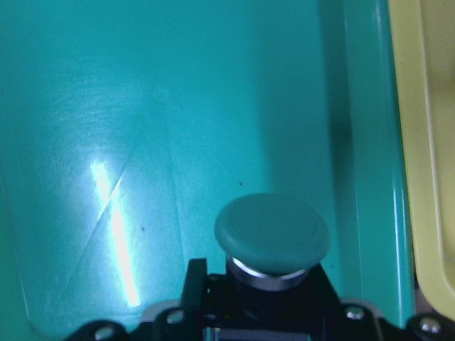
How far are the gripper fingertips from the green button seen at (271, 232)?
4.0 centimeters
